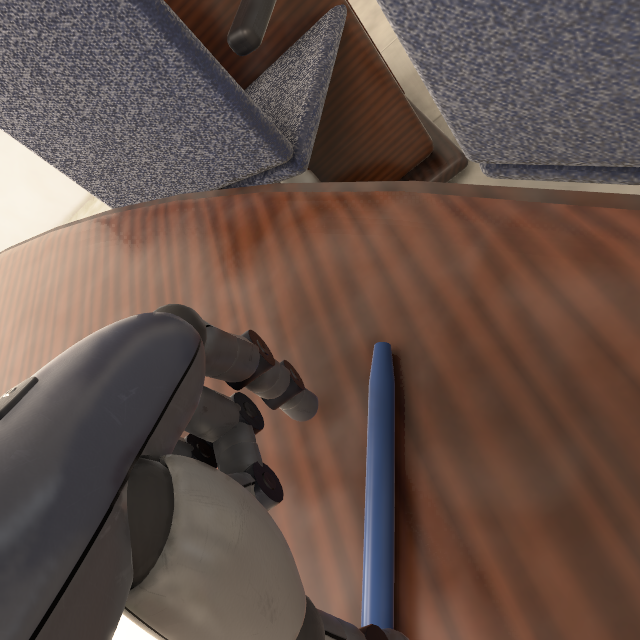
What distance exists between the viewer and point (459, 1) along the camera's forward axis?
0.416 m

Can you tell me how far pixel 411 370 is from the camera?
0.244 metres

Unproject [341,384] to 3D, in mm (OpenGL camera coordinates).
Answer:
(11, -32, -264)

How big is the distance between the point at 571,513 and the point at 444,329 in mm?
93

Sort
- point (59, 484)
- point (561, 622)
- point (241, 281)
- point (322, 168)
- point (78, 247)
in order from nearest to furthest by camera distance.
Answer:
point (59, 484) → point (561, 622) → point (241, 281) → point (78, 247) → point (322, 168)

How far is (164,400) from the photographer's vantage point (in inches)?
4.23

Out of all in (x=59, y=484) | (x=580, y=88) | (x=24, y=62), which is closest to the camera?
(x=59, y=484)

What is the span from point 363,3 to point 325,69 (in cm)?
135.3

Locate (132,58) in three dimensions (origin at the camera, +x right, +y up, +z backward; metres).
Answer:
(-0.253, 0.354, -0.717)

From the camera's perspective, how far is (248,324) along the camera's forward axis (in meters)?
0.329

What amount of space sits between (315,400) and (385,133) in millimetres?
1148

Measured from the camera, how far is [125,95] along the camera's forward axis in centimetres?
77.8

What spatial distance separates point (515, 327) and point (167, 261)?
0.968 feet

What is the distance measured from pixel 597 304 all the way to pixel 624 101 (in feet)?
0.997

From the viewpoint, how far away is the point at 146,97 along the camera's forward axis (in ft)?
2.541

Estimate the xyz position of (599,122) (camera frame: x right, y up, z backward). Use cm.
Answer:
(24.0, 16.9, -45.5)

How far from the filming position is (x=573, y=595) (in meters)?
0.169

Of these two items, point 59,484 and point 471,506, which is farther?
point 471,506

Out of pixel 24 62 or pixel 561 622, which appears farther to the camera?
pixel 24 62

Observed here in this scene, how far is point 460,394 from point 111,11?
680 millimetres

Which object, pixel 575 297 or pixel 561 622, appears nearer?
pixel 561 622

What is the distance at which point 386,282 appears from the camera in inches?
10.95

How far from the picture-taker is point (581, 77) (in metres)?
0.423
